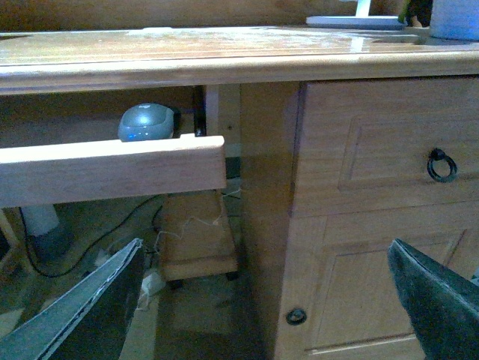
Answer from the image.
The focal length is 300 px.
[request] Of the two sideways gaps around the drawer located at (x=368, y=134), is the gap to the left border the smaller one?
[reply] no
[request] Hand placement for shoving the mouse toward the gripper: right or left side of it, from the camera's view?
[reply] left
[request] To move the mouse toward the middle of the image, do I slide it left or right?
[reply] right
